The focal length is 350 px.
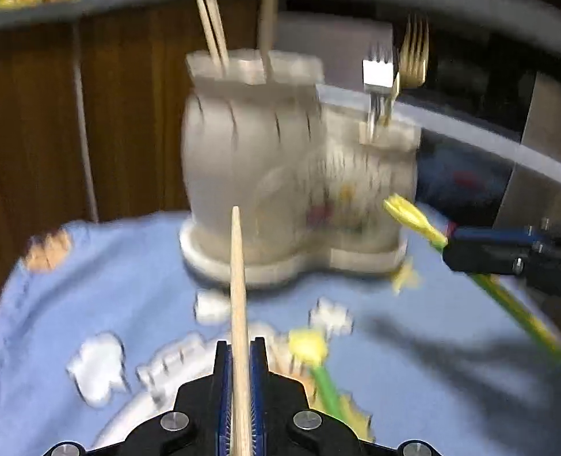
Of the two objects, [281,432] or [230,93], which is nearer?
[281,432]

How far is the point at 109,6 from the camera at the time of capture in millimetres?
533

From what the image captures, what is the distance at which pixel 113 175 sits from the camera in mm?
768

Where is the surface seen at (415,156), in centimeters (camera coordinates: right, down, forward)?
(9.9, -5.3, 24.3)

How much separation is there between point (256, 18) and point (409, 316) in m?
0.46

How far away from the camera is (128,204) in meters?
0.79

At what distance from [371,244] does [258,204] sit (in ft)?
0.32

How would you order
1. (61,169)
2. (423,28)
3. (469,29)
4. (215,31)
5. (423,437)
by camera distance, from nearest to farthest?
(423,437) → (215,31) → (423,28) → (469,29) → (61,169)

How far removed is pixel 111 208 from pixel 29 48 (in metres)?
0.46

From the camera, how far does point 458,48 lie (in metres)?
0.37

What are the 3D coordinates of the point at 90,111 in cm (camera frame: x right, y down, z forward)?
(-43.5, -28.6, 71.5)

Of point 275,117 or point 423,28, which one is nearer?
point 275,117

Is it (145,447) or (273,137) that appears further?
(273,137)

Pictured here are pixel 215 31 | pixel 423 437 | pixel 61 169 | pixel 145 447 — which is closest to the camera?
pixel 145 447

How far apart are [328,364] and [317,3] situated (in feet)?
1.80

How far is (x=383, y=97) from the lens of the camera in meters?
0.27

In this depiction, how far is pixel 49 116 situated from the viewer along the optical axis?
651mm

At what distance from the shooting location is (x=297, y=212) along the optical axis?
22.4 centimetres

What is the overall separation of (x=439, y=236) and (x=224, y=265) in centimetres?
14.0

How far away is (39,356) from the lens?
16.7 centimetres

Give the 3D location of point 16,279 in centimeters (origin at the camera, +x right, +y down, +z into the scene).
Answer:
(-21.0, 3.6, 22.4)

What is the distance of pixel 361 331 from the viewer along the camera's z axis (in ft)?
0.76

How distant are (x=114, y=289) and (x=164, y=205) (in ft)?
1.73
